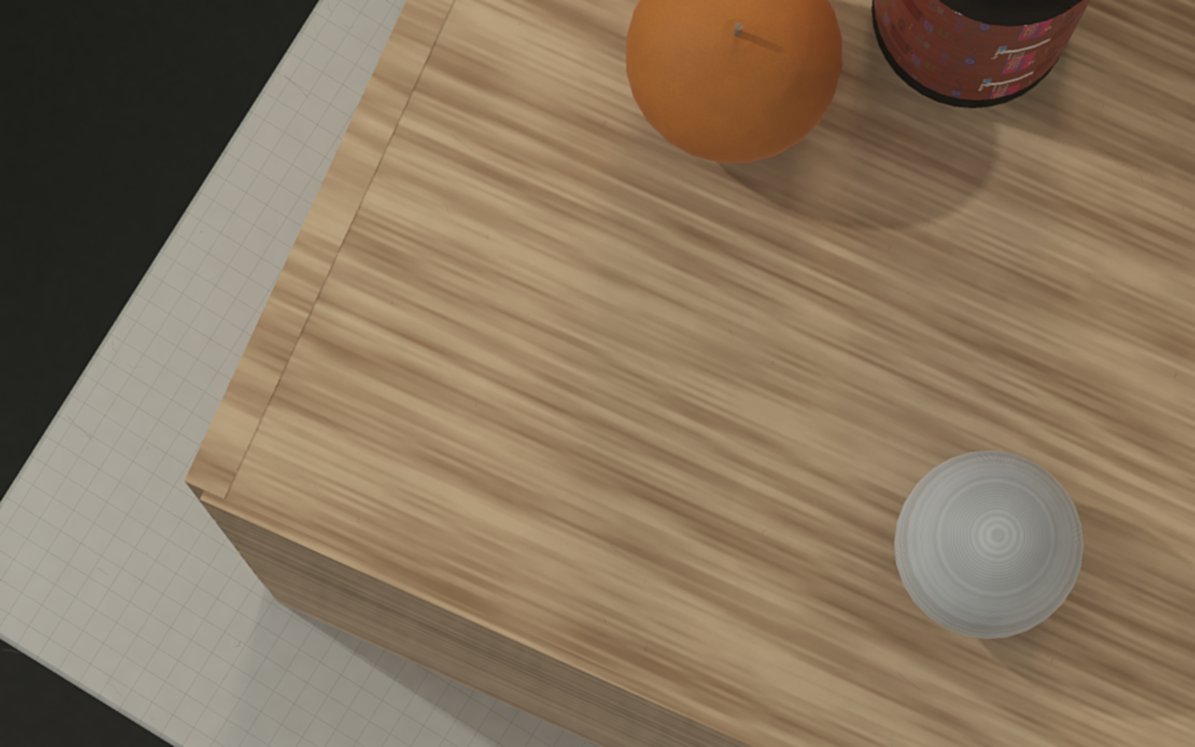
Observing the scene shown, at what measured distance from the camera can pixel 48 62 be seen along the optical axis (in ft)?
8.478

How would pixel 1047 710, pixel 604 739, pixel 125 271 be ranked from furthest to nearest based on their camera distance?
pixel 125 271
pixel 604 739
pixel 1047 710

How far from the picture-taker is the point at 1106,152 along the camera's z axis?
1522 millimetres

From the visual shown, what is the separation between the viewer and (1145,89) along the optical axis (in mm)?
1525

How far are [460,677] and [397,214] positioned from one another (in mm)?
383

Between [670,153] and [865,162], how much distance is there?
6.7 centimetres

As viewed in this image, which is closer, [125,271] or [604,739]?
[604,739]

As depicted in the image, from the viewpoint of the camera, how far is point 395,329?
4.961 feet

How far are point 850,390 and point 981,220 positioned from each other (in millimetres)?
74

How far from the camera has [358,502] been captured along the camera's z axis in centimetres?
150.4

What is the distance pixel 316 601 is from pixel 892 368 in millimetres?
355

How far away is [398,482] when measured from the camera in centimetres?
150.5

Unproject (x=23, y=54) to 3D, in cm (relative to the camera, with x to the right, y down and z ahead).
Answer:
(-33.3, -18.5, 258.5)

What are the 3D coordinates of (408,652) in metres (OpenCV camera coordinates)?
(-0.078, 0.115, 1.843)

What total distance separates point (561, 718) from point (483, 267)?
35.7cm

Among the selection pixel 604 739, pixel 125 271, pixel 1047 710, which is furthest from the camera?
pixel 125 271

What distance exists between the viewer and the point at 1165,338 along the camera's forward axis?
1.514 m

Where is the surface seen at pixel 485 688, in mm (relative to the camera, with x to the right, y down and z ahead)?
(-47, 132, 1857)

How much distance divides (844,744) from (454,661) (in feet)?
1.005

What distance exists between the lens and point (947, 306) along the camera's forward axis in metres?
1.515

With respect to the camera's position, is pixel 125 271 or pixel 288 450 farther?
pixel 125 271

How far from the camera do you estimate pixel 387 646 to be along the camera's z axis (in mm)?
1870
